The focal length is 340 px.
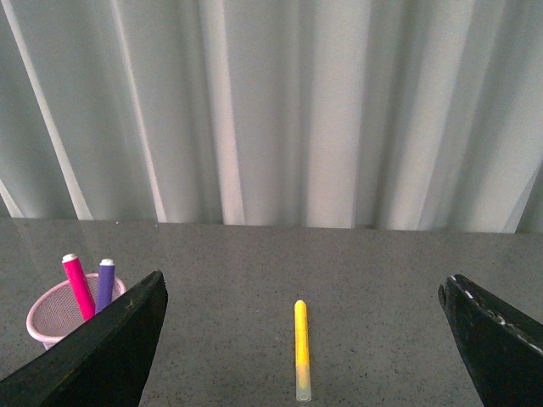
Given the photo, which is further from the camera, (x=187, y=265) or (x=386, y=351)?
(x=187, y=265)

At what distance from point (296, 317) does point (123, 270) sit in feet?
0.96

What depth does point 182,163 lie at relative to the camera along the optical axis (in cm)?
62.0

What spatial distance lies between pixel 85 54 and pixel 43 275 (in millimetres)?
362

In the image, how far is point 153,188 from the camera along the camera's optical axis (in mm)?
628

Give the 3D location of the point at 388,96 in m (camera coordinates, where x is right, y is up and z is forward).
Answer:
(0.190, 0.182, 0.550)

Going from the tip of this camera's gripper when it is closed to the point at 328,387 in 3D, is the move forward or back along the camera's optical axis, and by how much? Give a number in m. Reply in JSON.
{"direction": "forward", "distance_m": 0.260}

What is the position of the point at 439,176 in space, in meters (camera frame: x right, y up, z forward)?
(0.291, 0.054, 0.584)

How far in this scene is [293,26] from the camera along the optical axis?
1.649ft

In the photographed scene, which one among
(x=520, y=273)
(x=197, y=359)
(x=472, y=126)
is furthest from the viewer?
(x=472, y=126)

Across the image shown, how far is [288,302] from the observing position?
472 millimetres

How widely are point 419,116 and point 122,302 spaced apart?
21.80 inches

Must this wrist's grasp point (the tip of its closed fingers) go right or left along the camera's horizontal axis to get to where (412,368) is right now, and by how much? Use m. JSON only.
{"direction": "right", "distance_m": 0.151}

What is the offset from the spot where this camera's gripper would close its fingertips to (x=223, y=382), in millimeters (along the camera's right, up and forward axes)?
(-60, -169, 266)

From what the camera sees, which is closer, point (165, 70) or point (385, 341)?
point (385, 341)

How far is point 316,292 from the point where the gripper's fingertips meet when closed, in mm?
404

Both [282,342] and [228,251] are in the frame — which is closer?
[282,342]

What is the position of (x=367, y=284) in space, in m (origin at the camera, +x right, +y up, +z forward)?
(0.142, -0.114, 0.500)

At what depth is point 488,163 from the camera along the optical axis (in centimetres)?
59.0

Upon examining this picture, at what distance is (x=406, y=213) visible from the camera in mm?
619

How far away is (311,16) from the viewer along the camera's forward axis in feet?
1.60

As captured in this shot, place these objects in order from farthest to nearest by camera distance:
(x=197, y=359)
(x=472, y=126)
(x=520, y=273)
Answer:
(x=472, y=126)
(x=520, y=273)
(x=197, y=359)

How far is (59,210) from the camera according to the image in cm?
70.7

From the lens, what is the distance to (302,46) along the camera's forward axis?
51.5 centimetres

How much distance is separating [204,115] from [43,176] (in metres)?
0.36

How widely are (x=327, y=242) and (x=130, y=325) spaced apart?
1.751ft

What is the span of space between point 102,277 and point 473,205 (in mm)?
631
